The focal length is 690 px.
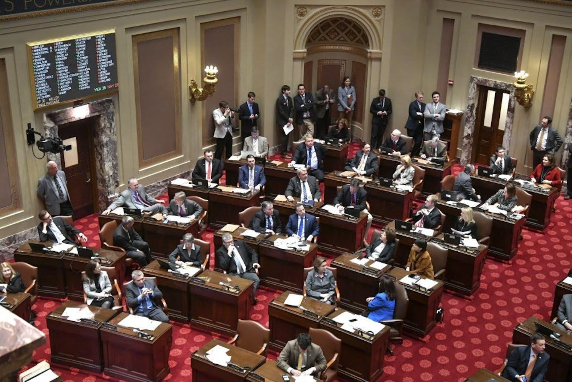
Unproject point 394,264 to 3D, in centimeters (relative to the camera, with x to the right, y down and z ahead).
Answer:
(175, 119, 1108)

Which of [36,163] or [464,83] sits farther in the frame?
[464,83]

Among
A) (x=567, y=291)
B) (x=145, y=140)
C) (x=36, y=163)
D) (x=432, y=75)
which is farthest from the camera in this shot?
(x=432, y=75)

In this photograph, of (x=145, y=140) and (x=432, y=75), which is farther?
(x=432, y=75)

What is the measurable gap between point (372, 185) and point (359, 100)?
16.4 ft

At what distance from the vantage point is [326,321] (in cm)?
848

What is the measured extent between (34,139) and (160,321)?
4191 mm

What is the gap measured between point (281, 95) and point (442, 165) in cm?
409

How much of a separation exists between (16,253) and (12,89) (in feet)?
8.59

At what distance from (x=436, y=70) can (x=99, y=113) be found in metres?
7.87

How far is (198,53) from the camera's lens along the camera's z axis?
13.9m

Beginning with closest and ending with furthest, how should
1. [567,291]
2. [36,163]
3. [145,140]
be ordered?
[567,291], [36,163], [145,140]

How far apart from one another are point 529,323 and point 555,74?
725 cm

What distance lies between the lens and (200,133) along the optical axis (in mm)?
14547

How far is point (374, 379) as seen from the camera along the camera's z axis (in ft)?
27.6

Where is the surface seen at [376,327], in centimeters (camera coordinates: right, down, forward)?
(109, 166, 832)

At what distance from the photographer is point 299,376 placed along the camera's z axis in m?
7.46

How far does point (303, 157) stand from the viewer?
538 inches

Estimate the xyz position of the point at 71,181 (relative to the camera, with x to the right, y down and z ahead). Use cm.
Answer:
(-391, -17, 1249)

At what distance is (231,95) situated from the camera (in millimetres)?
15156

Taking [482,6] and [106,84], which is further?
[482,6]

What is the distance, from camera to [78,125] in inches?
484

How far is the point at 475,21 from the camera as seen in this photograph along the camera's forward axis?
49.1 feet
